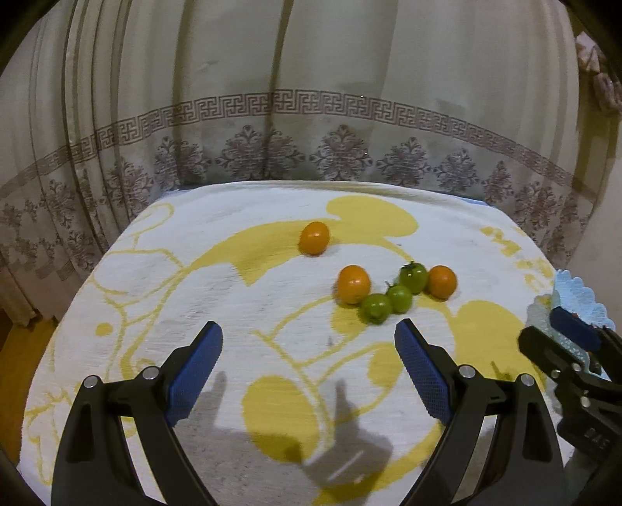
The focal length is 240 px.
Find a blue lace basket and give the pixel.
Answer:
(579, 300)

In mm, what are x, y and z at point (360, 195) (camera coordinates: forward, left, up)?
(436, -98, 115)

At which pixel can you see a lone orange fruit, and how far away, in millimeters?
[314,238], 283 millimeters

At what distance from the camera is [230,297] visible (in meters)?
0.230

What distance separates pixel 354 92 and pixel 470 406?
0.505 meters

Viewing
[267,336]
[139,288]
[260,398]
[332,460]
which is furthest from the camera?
[139,288]

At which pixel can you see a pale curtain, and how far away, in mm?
(311, 117), 409 mm

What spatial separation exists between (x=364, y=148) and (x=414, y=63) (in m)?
0.231

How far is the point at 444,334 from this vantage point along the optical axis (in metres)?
0.210

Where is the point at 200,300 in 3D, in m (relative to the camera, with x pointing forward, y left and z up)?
(0.223, 0.109, -0.044)

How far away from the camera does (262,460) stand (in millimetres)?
120

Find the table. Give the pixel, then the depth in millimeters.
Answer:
(233, 311), 218 millimeters

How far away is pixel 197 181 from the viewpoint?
49.0 centimetres

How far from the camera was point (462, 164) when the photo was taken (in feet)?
1.565

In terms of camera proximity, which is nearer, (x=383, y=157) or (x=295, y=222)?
(x=295, y=222)

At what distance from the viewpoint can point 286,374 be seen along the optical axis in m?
0.177

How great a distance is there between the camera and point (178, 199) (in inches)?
14.95

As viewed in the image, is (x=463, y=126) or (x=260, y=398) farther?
(x=463, y=126)

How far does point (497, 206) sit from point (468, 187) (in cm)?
14.0

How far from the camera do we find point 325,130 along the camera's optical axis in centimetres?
43.9

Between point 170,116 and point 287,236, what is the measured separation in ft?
1.236
